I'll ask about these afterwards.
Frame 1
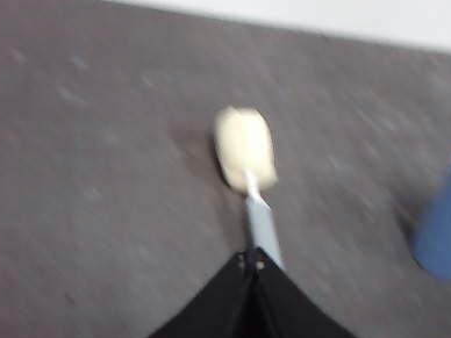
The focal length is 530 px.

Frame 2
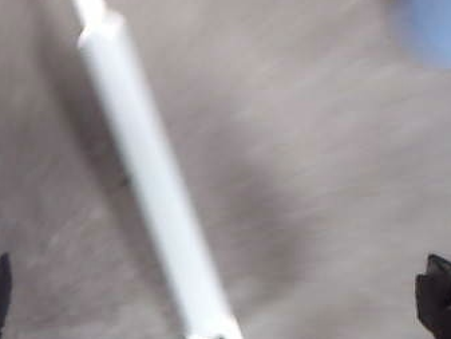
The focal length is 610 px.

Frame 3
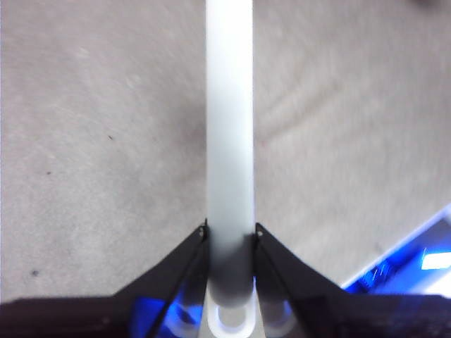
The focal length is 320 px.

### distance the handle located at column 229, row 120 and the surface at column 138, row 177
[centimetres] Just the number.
22.7

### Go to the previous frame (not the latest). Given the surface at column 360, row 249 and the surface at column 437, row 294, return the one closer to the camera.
surface at column 437, row 294

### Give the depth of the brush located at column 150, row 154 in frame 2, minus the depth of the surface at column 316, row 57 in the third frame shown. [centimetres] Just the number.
-4.5

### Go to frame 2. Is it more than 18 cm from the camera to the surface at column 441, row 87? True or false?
True.

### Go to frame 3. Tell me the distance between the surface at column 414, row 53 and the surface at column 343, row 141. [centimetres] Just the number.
11.7

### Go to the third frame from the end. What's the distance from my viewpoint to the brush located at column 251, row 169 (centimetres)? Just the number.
49.7

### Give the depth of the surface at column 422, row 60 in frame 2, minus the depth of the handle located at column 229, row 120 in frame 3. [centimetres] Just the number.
22.9

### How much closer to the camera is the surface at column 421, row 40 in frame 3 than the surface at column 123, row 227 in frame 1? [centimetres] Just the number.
12.6

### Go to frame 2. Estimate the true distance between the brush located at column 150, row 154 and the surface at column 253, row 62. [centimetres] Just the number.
8.3

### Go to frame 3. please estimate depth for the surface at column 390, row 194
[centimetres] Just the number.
29.0

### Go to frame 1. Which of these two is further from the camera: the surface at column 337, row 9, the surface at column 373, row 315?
surface at column 337, row 9

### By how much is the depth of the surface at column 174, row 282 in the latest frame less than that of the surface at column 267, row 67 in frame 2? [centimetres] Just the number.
24.1

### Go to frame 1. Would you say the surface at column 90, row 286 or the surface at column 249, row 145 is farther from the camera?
surface at column 249, row 145

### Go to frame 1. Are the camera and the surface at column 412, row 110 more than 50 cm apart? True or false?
True.

